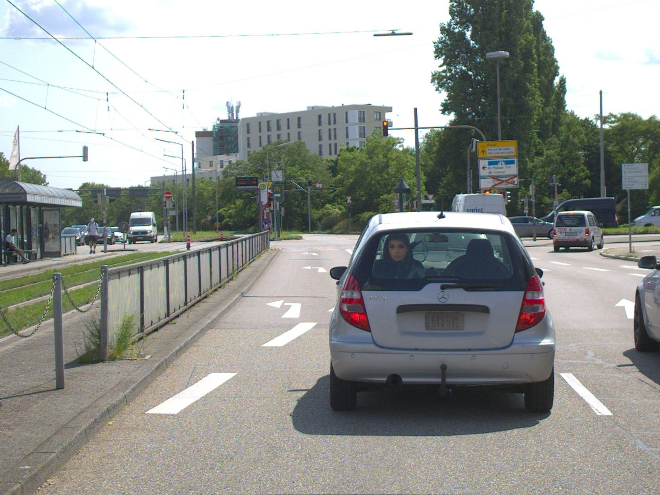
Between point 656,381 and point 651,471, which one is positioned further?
point 656,381

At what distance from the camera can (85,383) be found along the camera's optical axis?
12.2 m

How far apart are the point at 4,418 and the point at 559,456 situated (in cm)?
364

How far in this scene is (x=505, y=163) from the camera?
7569 centimetres

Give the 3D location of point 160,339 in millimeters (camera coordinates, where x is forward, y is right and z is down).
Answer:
(16056, -1927, 1038)

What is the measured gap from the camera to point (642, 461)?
29.2ft

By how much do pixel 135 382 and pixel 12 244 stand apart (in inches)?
1651

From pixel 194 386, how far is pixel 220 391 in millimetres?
484

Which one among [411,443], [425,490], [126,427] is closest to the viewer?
[425,490]

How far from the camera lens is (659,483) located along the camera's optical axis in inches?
324

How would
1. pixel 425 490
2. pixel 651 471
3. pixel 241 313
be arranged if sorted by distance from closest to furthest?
pixel 425 490
pixel 651 471
pixel 241 313

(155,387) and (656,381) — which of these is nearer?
(155,387)

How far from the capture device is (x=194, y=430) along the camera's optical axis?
33.5ft

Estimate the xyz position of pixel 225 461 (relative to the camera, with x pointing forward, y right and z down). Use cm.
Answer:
(895, -67, 135)

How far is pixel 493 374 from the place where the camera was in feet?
33.7

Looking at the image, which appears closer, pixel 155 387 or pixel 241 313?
pixel 155 387

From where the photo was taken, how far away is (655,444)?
9.68m

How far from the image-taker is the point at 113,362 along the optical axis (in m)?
13.9

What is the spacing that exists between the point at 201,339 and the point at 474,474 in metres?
8.87

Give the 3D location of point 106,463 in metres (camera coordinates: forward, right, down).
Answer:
(8.80, -1.39, 1.34)

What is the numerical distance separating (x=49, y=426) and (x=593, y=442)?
3.78 meters

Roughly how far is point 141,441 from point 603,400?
432cm

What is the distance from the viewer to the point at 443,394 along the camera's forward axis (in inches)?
416
